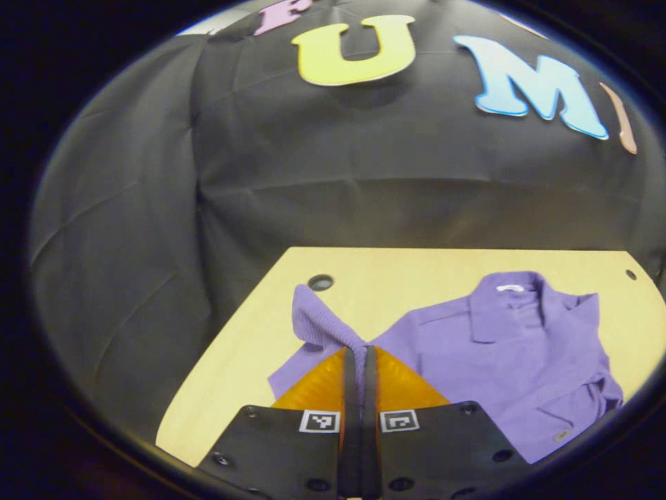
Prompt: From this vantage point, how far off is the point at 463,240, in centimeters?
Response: 48.4 cm

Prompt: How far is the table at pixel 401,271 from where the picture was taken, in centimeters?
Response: 46.5 cm

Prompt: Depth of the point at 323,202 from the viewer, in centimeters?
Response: 57.4 cm

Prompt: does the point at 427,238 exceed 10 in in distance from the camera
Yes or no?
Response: yes

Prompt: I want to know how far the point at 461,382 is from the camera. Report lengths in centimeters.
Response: 19.2 cm

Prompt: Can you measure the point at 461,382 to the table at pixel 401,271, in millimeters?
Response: 303 mm

